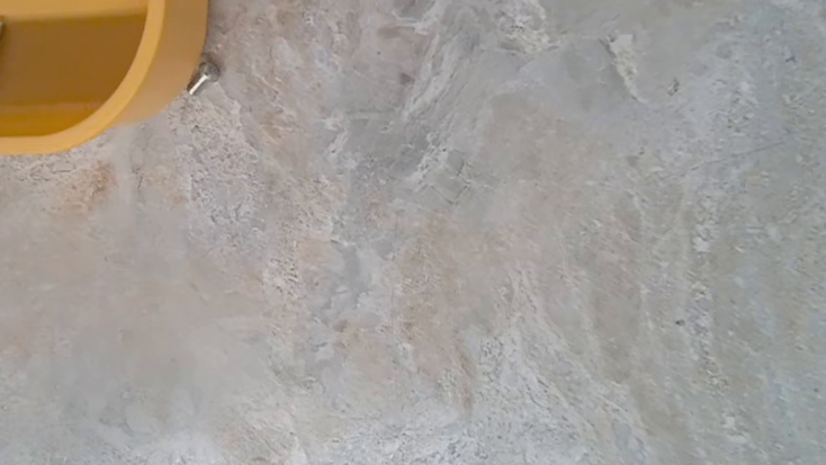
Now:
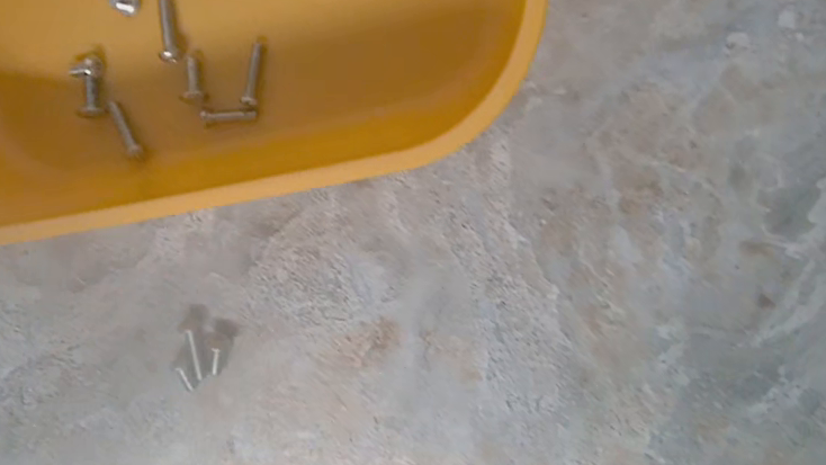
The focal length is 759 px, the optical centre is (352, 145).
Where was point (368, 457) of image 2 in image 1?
[103, 296]
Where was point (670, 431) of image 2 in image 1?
[347, 215]
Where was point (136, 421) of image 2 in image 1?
out of view
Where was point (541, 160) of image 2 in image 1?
out of view
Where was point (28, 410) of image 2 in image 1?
out of view
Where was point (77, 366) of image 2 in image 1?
out of view
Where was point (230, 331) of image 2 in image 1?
out of view
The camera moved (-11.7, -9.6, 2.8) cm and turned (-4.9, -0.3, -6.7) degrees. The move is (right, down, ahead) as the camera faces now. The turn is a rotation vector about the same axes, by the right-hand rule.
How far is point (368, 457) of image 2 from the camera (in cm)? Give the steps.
Same point in image 1: (103, 296)
Lens distortion: small, but non-square pixels can throw off triangulation
Depth ~ 30.1 cm
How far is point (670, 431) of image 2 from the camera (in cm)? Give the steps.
Same point in image 1: (347, 215)
Lens distortion: small, but non-square pixels can throw off triangulation
Depth ~ 27.3 cm
